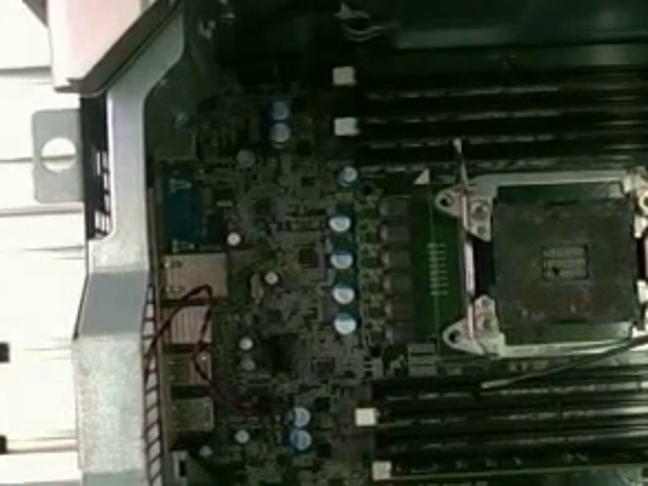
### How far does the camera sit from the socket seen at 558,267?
Depth: 36.3 centimetres.

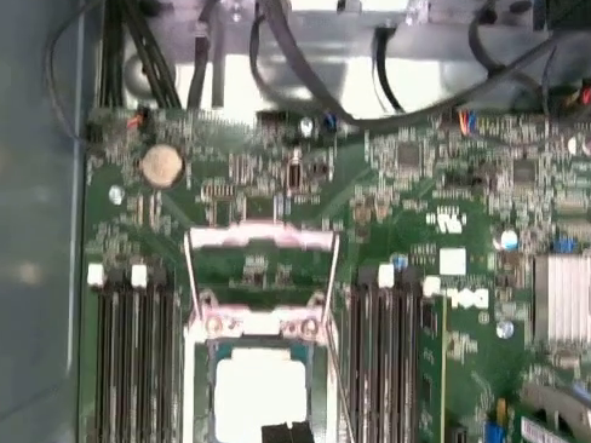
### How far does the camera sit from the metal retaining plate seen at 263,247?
Depth: 23.8 centimetres.

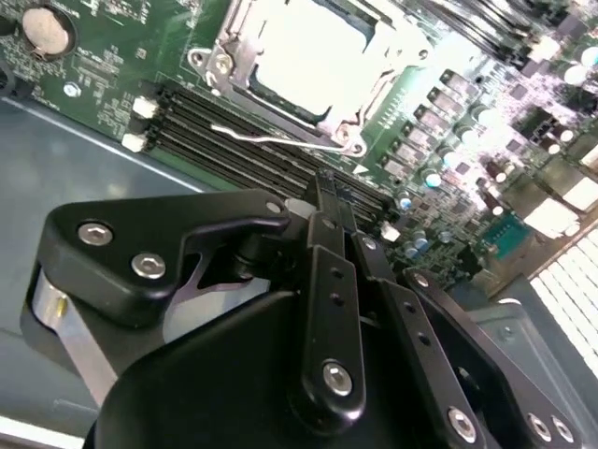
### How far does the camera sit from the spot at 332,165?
Depth: 21.1 centimetres.

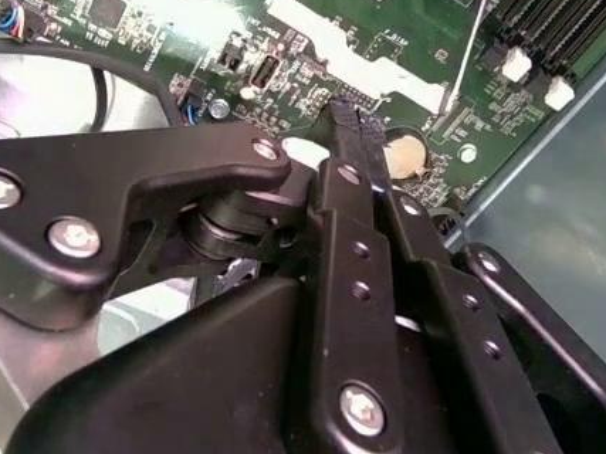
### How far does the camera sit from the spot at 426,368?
Depth: 8.8 centimetres.

